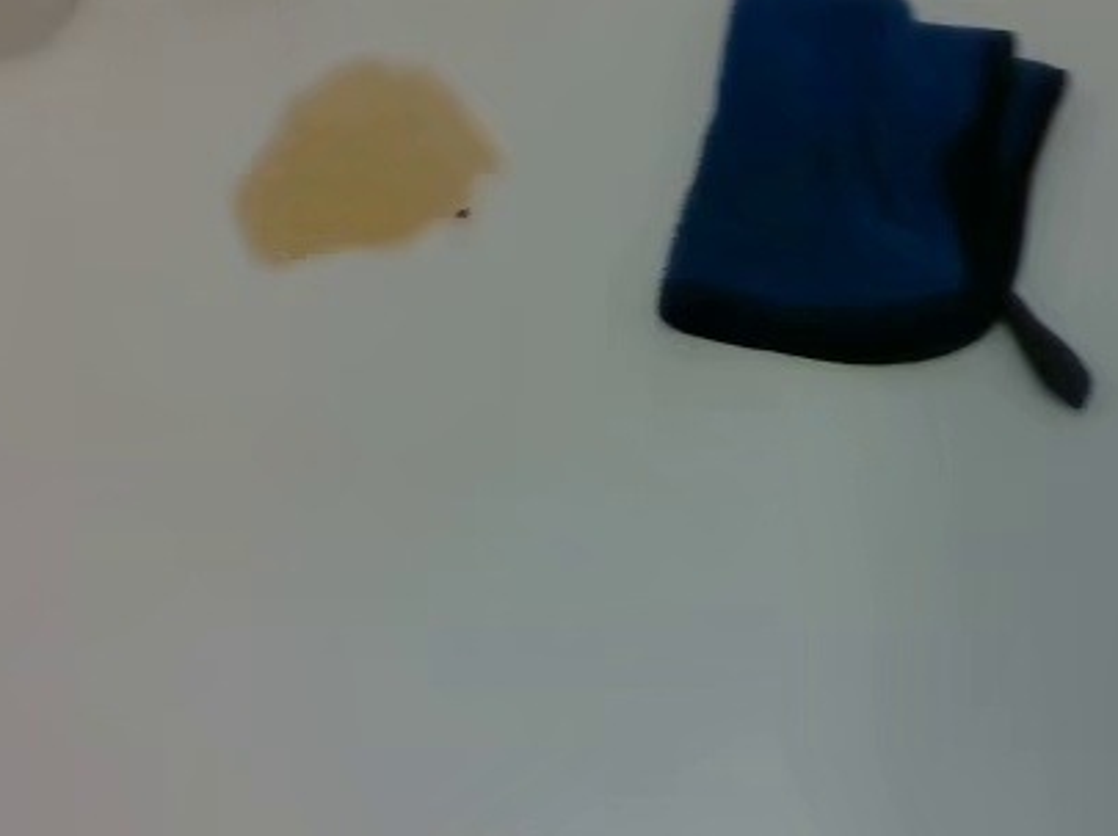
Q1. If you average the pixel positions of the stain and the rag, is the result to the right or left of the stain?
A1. right

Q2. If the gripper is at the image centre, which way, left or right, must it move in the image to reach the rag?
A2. right

